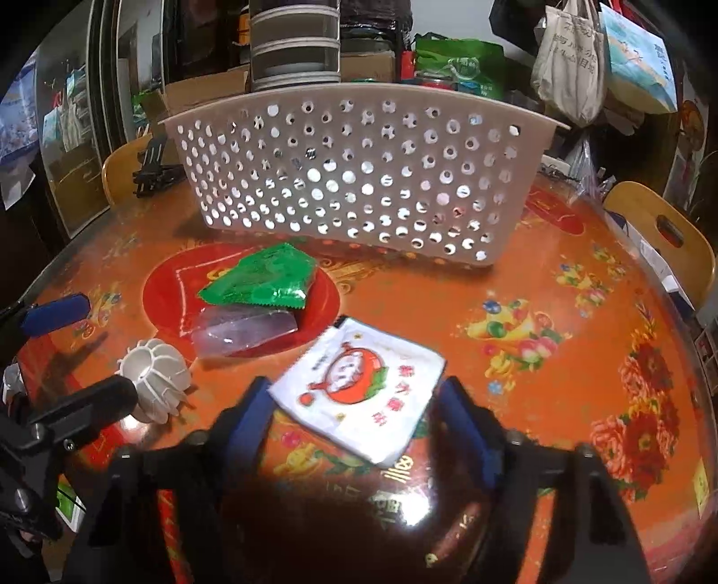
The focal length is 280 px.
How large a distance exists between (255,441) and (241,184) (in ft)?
0.570

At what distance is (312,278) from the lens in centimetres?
16.3

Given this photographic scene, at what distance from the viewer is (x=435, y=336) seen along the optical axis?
158 mm

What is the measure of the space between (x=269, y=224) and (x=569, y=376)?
24.4 centimetres

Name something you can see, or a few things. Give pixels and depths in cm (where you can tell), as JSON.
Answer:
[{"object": "green packet", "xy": [260, 283], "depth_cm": 15.0}, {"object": "clear purple pouch", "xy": [247, 333]}]

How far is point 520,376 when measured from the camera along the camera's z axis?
13.6cm

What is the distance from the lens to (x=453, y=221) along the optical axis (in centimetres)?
16.4

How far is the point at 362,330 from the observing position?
13.8 cm

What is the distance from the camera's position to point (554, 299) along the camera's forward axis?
178 millimetres

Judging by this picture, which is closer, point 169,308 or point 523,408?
point 523,408

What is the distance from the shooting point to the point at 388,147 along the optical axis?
0.136 metres

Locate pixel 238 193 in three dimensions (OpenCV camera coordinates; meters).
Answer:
(-0.093, -0.091, 0.191)

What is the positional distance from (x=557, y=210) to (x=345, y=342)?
0.384 meters

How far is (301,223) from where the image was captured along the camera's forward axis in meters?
0.198

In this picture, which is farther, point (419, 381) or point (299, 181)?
point (299, 181)

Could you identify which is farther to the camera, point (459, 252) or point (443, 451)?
point (459, 252)

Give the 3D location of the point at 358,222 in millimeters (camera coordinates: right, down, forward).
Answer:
(2, -59, 184)

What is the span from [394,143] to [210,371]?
16.5cm
